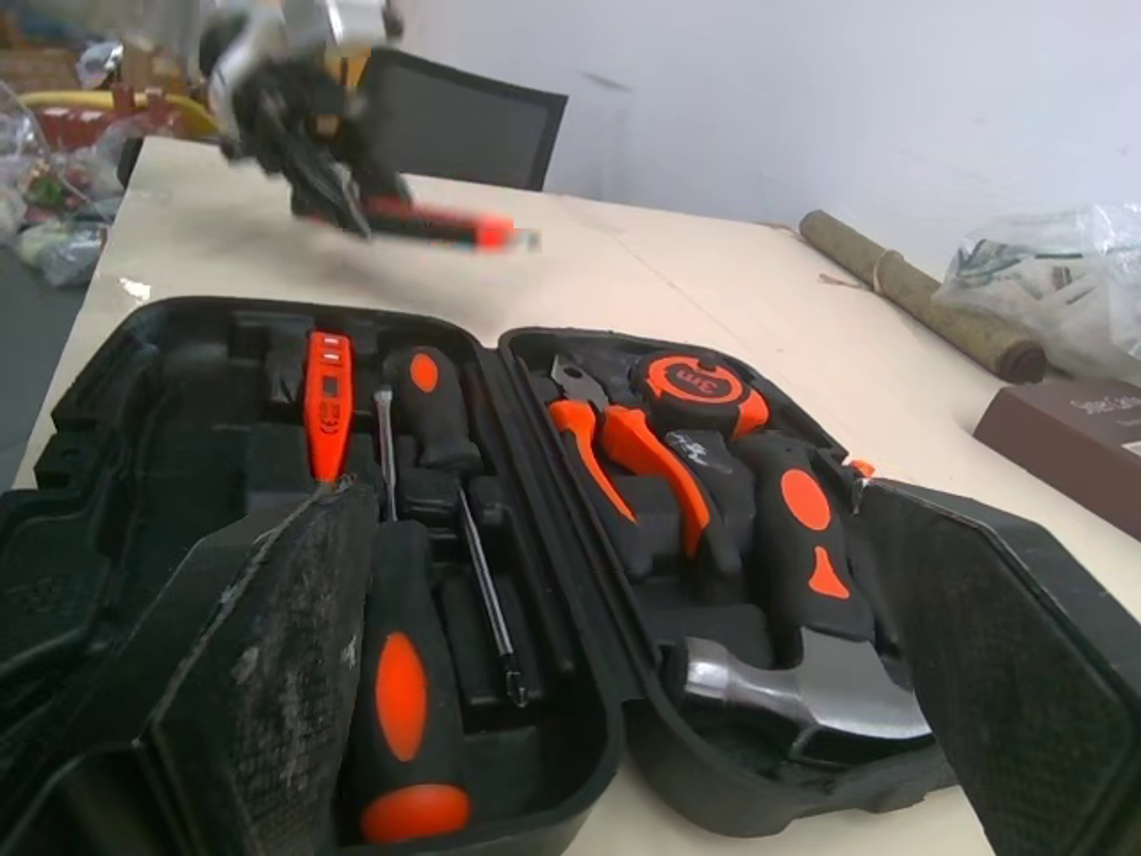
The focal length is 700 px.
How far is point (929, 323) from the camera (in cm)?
65.5
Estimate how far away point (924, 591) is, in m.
0.081
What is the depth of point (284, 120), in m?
0.374
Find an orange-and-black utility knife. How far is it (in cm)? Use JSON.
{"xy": [330, 352], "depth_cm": 29.7}
